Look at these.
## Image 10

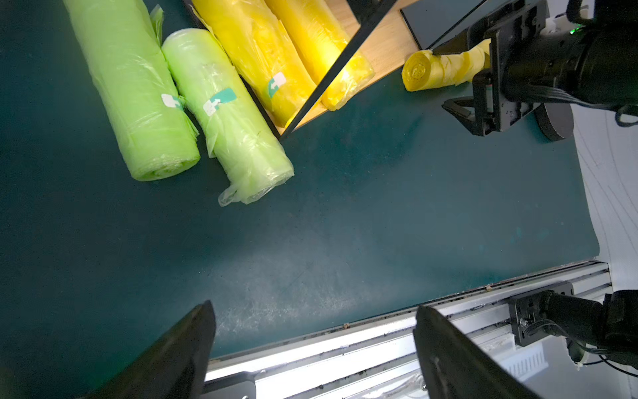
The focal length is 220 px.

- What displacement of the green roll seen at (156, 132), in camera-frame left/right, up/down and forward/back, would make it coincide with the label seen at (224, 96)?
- right by 4.1 cm, up by 3.3 cm, forward by 2.1 cm
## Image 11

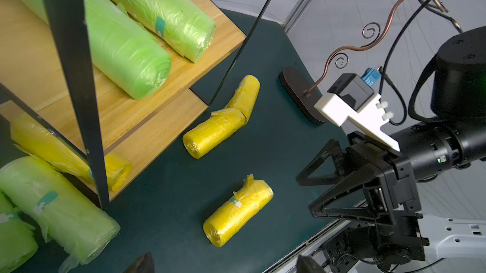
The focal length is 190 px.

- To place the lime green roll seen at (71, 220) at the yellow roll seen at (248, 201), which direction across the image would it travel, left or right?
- right
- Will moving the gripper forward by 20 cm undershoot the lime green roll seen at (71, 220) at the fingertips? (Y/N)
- N
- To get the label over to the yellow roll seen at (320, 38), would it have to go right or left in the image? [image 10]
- right
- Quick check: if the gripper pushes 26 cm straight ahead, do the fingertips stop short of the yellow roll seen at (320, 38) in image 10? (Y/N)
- N
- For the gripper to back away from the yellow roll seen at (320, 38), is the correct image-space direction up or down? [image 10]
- down
